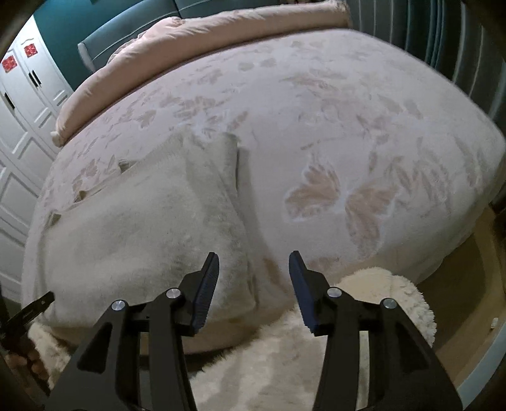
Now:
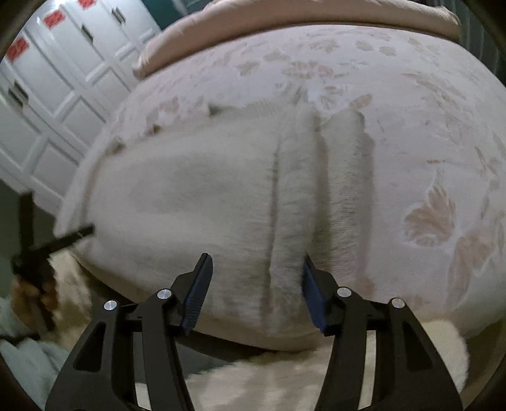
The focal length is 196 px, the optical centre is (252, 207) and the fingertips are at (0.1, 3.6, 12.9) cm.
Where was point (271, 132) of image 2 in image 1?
[169, 172]
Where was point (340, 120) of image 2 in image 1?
[213, 146]
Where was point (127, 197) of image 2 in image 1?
[73, 258]
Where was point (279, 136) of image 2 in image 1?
[175, 173]
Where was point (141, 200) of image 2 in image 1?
[83, 259]
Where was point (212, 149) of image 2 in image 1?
[128, 199]
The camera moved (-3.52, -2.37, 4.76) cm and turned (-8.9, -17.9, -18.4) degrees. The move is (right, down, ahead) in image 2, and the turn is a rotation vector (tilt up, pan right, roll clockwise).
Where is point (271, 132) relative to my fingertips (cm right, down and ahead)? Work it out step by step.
Same point in image 1: (169, 172)
Lens distortion: too large to triangulate
Depth ~ 18.7 cm
Right of the camera ~ 1.9 cm
Down from the camera ~ -7.6 cm
From the fingertips = (right, down, depth) - fingertips = (1.9, -7.6, 18.7) - (0.1, 3.6, 12.9) = (1.8, -11.2, 5.8) cm
Between the fingers? no
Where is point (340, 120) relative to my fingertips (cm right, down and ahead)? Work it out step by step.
Same point in image 1: (213, 146)
Lens distortion: too large to triangulate
Depth ~ 16.8 cm
Right of the camera ~ 8.8 cm
Down from the camera ~ -8.8 cm
From the fingertips = (right, down, depth) - fingertips = (8.8, -8.8, 16.8) - (0.1, 3.6, 12.9) = (8.7, -12.4, 3.9) cm
Between the fingers? no
